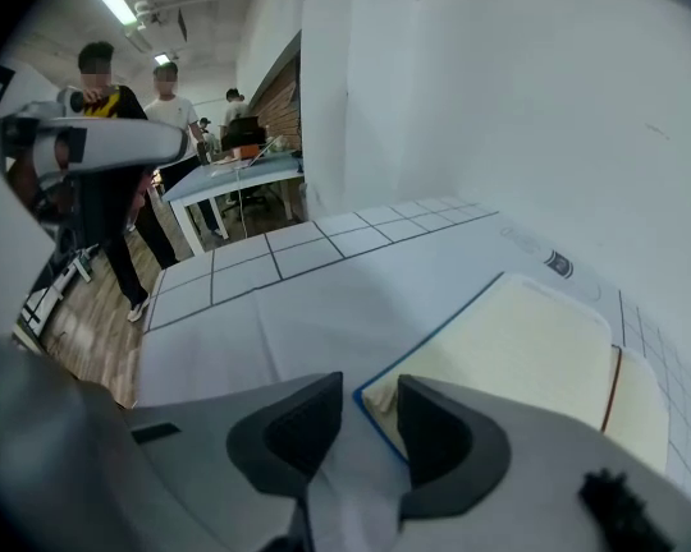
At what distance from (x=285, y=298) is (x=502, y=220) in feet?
1.362

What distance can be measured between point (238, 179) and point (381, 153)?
0.657 meters

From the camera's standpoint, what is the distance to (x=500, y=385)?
0.097 metres

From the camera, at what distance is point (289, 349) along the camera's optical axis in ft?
0.437

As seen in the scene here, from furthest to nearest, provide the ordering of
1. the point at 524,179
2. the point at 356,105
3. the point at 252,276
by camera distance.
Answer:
the point at 356,105 → the point at 524,179 → the point at 252,276

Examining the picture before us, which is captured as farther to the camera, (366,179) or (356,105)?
(366,179)

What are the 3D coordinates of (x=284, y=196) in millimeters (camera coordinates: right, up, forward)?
(-647, 831, 1931)

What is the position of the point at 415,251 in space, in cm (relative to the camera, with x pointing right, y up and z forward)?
(8.4, 3.1, 22.3)

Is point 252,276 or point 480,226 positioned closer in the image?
point 252,276

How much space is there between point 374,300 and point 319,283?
56 millimetres

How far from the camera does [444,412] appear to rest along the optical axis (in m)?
0.060

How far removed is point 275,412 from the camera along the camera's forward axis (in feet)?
0.211

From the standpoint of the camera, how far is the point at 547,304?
5.68 inches

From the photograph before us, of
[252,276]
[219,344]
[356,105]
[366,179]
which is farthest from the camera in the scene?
[366,179]

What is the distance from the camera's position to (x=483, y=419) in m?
0.048

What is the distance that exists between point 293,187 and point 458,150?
1643mm

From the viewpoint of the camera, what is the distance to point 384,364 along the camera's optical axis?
0.397 ft

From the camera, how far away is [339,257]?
0.215 m

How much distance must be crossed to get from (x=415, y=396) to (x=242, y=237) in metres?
2.221

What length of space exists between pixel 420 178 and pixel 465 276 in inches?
17.55

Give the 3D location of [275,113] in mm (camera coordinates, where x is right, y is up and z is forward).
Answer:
(-722, 1569, 1534)

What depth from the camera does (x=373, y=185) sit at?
556 millimetres

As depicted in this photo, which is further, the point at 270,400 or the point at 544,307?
the point at 544,307
